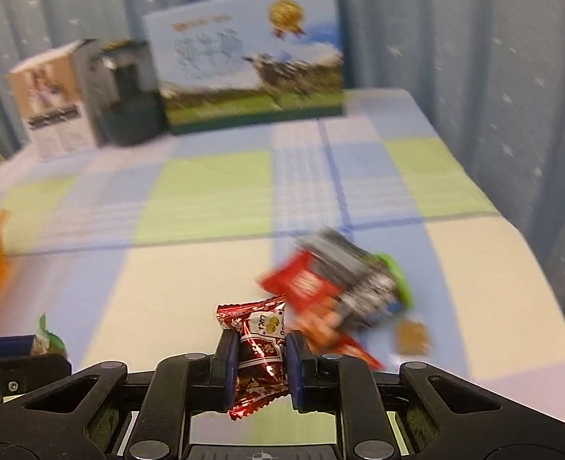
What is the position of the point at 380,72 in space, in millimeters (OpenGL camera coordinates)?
(195, 309, -692)

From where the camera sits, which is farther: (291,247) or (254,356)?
(291,247)

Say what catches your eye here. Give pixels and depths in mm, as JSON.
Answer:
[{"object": "dark red wrapped candy", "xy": [259, 344], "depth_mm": 137}, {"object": "small brown snack", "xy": [414, 336], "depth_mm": 254}]

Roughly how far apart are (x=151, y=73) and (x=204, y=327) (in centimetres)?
44.1

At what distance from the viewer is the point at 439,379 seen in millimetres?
82

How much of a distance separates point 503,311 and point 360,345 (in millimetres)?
124

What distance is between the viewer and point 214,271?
1.119 feet

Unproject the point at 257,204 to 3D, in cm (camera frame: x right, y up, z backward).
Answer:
(-2.7, 2.7, -41.3)

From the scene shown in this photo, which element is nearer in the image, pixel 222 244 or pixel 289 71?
pixel 222 244

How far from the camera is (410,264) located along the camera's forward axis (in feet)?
1.05

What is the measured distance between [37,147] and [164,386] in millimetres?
690

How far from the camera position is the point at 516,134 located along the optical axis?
665 millimetres

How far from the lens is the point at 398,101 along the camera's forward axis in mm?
616

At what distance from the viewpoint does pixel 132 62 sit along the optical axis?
1.732 feet

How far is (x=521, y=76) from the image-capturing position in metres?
0.59

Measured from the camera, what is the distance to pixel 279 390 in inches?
4.96

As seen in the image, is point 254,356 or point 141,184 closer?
point 254,356

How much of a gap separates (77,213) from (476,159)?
0.76 metres
